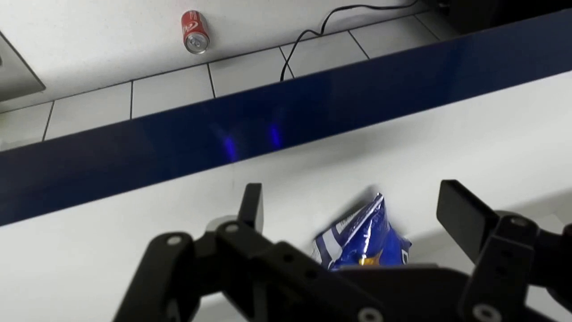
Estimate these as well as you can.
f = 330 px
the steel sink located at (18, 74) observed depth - 78.3 cm
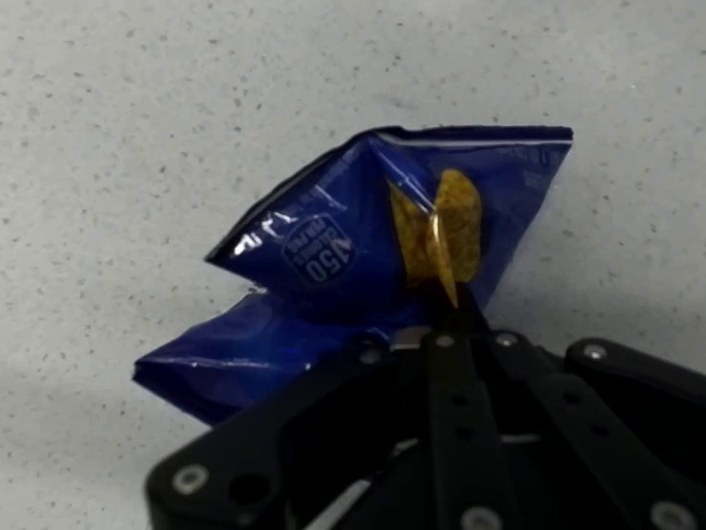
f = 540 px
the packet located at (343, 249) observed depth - 14.3 cm
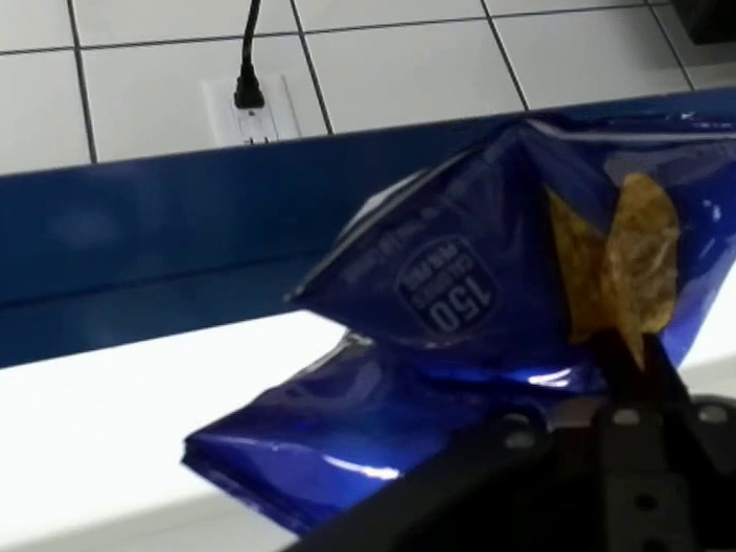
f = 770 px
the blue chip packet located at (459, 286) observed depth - 14.5 cm
